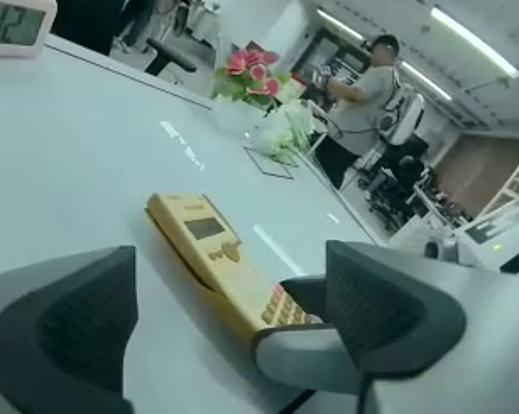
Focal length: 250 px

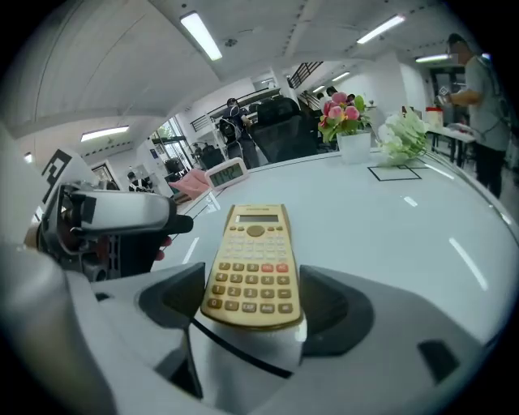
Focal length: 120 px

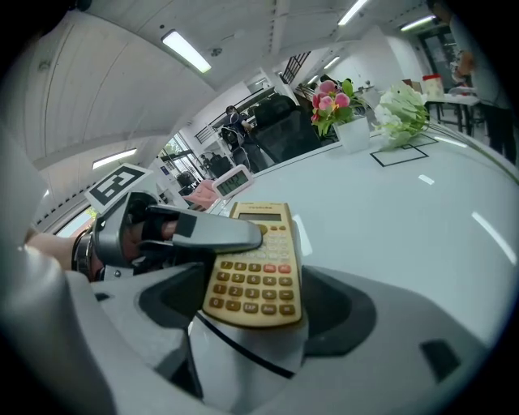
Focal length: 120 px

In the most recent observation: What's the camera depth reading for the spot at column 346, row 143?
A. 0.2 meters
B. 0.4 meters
A
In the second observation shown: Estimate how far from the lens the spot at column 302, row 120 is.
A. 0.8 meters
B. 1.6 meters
A
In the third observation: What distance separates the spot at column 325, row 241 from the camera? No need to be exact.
0.1 meters
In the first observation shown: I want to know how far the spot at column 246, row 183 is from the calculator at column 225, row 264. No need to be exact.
0.2 meters
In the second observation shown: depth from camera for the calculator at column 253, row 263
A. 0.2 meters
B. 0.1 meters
B
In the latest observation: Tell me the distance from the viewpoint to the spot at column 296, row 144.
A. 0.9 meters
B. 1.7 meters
A
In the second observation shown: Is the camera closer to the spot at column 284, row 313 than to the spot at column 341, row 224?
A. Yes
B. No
A
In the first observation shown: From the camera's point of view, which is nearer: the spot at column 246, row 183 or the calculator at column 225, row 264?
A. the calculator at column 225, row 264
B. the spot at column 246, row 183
A
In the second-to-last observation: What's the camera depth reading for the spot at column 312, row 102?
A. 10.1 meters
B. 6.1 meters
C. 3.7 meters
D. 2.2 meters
C
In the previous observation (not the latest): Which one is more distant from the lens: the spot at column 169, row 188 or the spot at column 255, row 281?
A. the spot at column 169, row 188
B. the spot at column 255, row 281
A
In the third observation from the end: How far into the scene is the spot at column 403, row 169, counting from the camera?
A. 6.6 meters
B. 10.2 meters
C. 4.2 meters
C
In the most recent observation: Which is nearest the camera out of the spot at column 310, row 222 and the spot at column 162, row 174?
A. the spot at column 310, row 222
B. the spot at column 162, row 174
A
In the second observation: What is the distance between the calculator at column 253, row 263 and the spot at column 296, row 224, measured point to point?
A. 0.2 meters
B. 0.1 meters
B
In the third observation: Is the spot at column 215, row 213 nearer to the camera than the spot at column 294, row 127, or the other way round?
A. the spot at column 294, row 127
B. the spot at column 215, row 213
B
